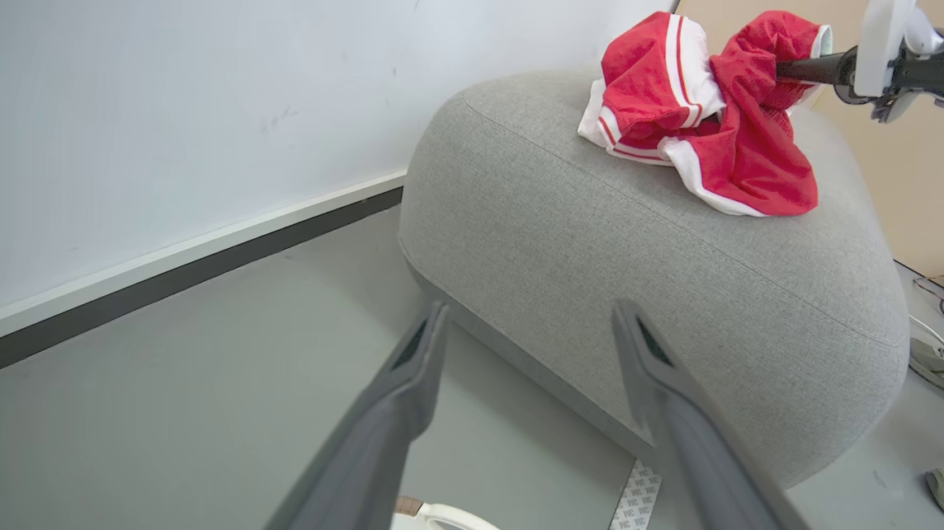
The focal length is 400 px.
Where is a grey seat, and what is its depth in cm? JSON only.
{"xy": [620, 240], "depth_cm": 37.4}
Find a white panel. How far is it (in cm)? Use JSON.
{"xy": [698, 68], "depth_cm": 36.9}
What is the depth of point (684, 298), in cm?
36.1
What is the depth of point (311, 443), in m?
0.437
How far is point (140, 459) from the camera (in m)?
0.374
